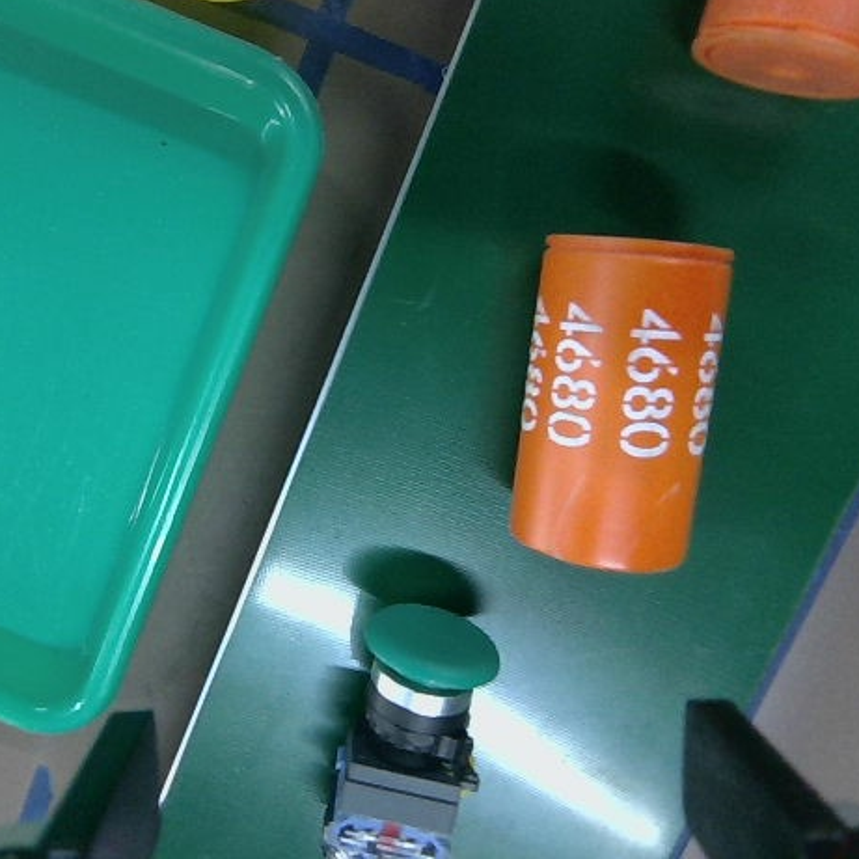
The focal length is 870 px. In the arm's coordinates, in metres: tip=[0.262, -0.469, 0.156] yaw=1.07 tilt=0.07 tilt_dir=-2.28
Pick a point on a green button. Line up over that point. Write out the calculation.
Green button: pixel (435, 649)
Where the gripper would land: (414, 578)
Gap right in the picture ≈ 0.005 m
Gap up in the picture ≈ -0.015 m
Picture right, in the arm's axes = (cos(yaw), sin(yaw)) = (cos(1.07), sin(1.07)) = (0.480, 0.877)
Picture up, in the arm's axes = (-sin(yaw), cos(yaw)) = (-0.877, 0.480)
Move = gap right × picture right + gap up × picture up = 0.005 × (0.480, 0.877) + (-0.015) × (-0.877, 0.480) = (0.016, -0.003) m
New position = tip + move = (0.262, -0.469) + (0.016, -0.003) = (0.278, -0.472) m
Distance to move = √(0.016² + (-0.003)²) = 0.016 m
Lined up already (within 0.02 m)? 0.016 < 0.02, so yes
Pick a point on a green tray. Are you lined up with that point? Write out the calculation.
Green tray: pixel (30, 183)
Where the gripper would land: (414, 578)
Gap right in the picture ≈ -0.135 m
Gap up in the picture ≈ 0.127 m
Picture right, in the arm's axes = (cos(yaw), sin(yaw)) = (cos(1.07), sin(1.07)) = (0.480, 0.877)
Picture up, in the arm's axes = (-sin(yaw), cos(yaw)) = (-0.877, 0.480)
Move = gap right × picture right + gap up × picture up = -0.135 × (0.480, 0.877) + 0.127 × (-0.877, 0.480) = (-0.176, -0.057) m
New position = tip + move = (0.262, -0.469) + (-0.176, -0.057) = (0.086, -0.526) m
Distance to move = √((-0.176)² + (-0.057)²) = 0.185 m
Lined up (within 0.02 m)? 0.185 ≥ 0.02, so no
